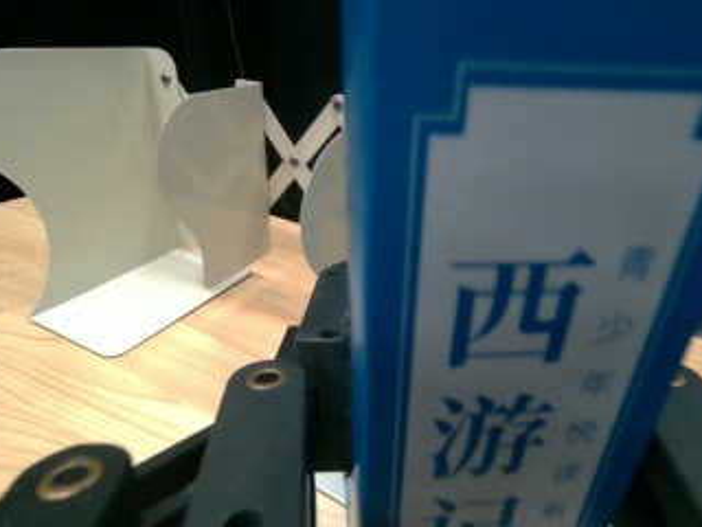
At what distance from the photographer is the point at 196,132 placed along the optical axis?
30.8 centimetres

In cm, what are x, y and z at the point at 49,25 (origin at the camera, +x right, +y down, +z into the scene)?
(-67.6, -53.8, 113.6)

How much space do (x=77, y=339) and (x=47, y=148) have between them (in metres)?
0.130

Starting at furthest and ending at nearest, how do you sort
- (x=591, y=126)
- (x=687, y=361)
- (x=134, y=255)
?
1. (x=134, y=255)
2. (x=687, y=361)
3. (x=591, y=126)

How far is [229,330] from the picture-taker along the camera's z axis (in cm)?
34.9

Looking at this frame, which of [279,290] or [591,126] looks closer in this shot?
[591,126]

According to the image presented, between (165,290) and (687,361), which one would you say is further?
(165,290)

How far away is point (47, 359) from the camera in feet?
1.055

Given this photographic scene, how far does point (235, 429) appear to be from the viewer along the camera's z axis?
0.065 meters

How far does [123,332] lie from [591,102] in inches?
14.14

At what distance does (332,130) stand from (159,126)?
0.161 m

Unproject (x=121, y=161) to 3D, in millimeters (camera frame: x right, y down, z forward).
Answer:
(-176, -79, 386)

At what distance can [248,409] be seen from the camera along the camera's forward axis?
69 millimetres

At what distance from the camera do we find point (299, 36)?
4.330ft

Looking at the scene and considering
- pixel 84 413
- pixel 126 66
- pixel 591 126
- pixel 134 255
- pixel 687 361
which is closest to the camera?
pixel 591 126

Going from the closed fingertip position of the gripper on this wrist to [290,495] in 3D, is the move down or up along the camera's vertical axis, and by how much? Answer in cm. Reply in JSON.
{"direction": "down", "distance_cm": 1.9}

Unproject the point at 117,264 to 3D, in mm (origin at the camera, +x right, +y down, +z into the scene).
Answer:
(-187, 1, 403)

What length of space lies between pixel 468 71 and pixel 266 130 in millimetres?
346

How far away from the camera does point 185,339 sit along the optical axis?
0.340m

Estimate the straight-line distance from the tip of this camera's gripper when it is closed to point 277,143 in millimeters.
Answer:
279

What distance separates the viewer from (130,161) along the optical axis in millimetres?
393

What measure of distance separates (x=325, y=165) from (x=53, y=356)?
228 mm

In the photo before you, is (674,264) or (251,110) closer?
(674,264)

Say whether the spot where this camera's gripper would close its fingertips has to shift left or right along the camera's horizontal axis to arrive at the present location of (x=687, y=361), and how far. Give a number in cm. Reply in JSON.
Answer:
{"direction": "right", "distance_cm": 22.3}

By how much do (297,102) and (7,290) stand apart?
44.46 inches

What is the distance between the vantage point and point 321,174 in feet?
0.758

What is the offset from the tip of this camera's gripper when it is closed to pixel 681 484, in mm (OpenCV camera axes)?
(19, 19, -59)
